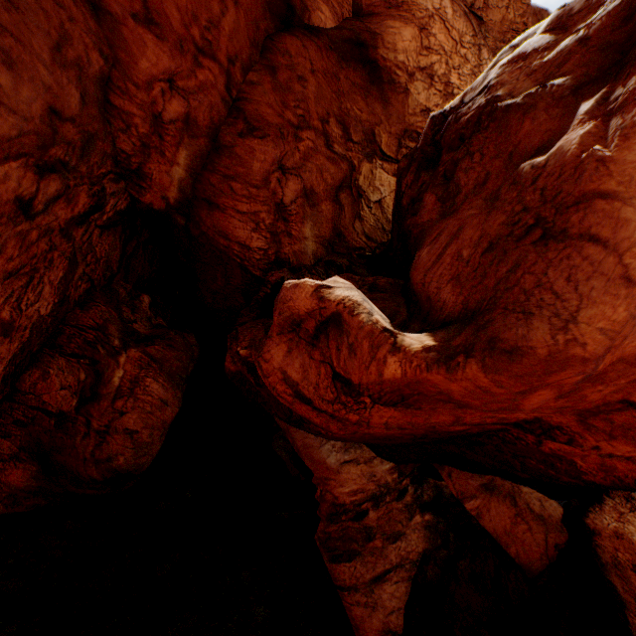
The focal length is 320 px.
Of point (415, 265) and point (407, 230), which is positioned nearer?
point (415, 265)

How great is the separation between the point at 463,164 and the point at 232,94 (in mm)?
10432

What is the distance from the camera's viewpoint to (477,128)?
6.06 metres

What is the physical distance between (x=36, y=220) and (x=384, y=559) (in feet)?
50.4

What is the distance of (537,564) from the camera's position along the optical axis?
8.80 metres

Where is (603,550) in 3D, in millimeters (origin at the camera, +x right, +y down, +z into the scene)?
(6384, 5185, 7105)

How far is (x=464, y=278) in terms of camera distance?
16.2 ft

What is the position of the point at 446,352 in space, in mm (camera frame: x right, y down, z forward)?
(1799, 479, 4445)

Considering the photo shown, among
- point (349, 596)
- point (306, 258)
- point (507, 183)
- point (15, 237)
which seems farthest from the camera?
point (306, 258)

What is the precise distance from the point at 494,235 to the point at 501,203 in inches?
22.0

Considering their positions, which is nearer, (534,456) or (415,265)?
(415,265)

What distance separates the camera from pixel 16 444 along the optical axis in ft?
35.1

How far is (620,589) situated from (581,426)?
4.30m

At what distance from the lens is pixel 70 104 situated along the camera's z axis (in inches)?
372

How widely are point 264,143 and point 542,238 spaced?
11.1m

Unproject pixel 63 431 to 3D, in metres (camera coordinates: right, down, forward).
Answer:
(-8.95, 4.00, 11.17)

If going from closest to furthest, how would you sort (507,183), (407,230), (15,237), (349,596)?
(507,183) → (407,230) → (15,237) → (349,596)

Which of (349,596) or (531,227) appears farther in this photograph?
(349,596)

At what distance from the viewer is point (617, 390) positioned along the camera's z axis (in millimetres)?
4703

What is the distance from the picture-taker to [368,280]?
1042cm

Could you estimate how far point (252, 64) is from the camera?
1200cm

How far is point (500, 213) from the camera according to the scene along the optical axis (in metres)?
4.77

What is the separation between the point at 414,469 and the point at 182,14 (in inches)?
715
